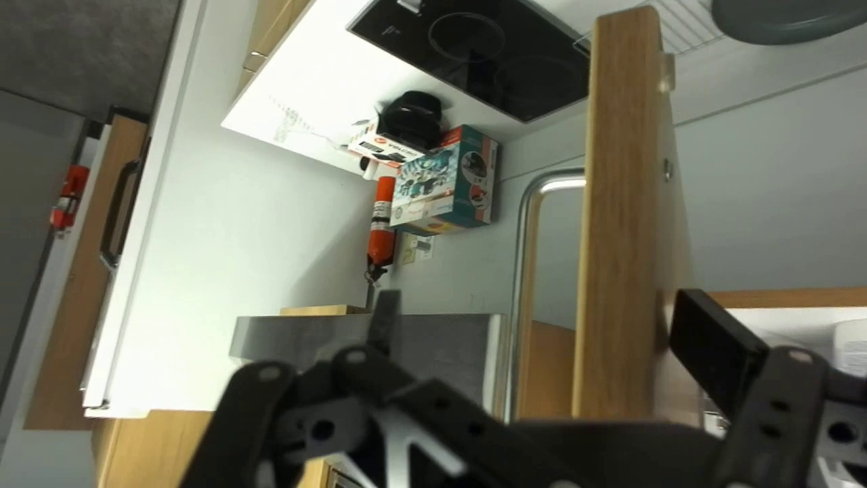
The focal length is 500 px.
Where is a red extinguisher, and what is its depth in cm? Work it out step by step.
Pixel: (64, 211)
Endpoints: (56, 236), (78, 166)
Span in the image = sqrt((78 - 56)^2 + (236 - 166)^2) = 73 px
Real span ≈ 55.1 cm
Depth = focal length * real span / span in the image = 500 * 55.1 / 73 = 377.4 cm
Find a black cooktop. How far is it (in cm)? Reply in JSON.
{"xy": [483, 43], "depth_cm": 96.0}
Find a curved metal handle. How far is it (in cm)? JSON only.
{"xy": [516, 331], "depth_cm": 38.6}
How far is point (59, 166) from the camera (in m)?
3.753
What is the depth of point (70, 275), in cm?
318.2
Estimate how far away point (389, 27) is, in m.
0.956
